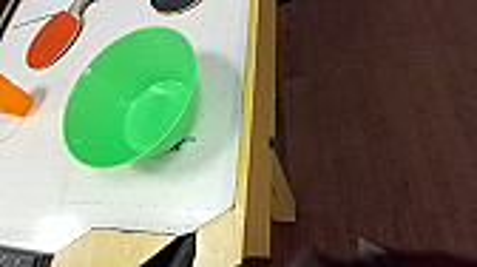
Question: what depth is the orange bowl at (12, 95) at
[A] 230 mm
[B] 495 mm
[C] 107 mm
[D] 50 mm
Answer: B

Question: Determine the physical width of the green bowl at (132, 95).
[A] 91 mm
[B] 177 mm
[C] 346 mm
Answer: B

